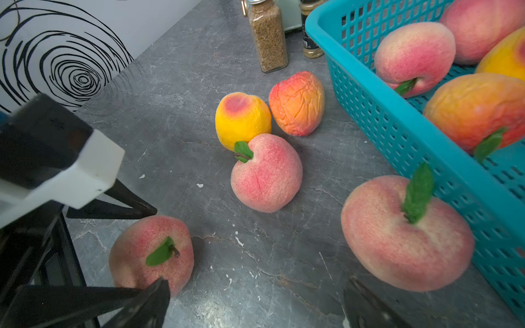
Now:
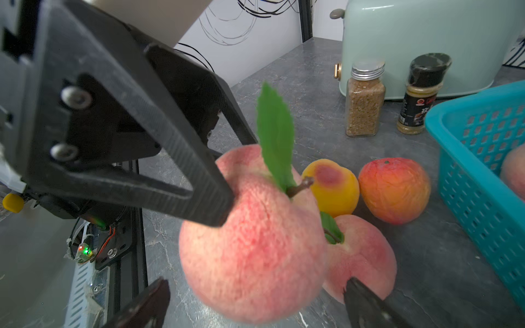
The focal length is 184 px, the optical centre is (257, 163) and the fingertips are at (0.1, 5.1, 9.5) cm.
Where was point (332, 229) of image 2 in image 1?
[243, 151]
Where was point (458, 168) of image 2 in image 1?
[341, 70]
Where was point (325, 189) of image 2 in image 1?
[235, 117]
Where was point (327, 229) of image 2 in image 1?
[239, 152]
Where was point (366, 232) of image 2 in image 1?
[268, 141]
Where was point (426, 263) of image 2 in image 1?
[331, 159]
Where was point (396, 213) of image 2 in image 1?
[301, 124]
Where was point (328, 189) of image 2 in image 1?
[237, 117]
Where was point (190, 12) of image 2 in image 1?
out of view
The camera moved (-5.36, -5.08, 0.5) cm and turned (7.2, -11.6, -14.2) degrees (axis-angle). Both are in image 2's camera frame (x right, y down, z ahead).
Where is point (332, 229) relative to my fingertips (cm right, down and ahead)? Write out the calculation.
Same point in image 1: (243, 151)
Lens distortion: small, but non-square pixels can throw off triangulation
Estimated depth ≈ 19.5 cm
Right of the camera ≈ 8.1 cm
Down from the camera ≈ 6.6 cm
Offset = (right, down, depth) − fingertips = (8.1, 6.6, 19.5) − (0.1, 5.1, 9.5) = (8.0, 1.5, 10.0) cm
If I closed now, would that point be between the fingertips? no
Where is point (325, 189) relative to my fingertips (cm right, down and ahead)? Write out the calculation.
Same point in image 1: (235, 117)
Lens distortion: small, but non-square pixels can throw off triangulation
Estimated depth ≈ 21.7 cm
Right of the camera ≈ 8.1 cm
Down from the camera ≈ 2.9 cm
Offset = (right, down, depth) − fingertips = (8.1, 2.9, 21.7) − (0.1, 5.1, 9.5) = (8.0, -2.2, 12.2) cm
If I closed now, would that point be between the fingertips? no
